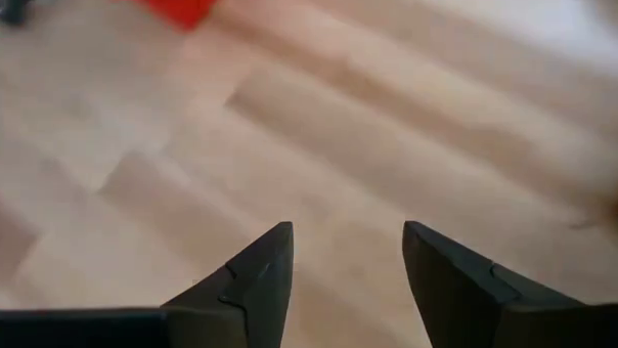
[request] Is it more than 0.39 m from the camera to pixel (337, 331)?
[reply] No.
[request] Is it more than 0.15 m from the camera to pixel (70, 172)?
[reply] Yes.
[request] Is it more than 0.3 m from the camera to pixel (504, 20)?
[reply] No.
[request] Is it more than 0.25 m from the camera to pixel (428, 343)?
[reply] No.
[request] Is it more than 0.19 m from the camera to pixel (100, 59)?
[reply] Yes.
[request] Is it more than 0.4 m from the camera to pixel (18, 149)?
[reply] No.
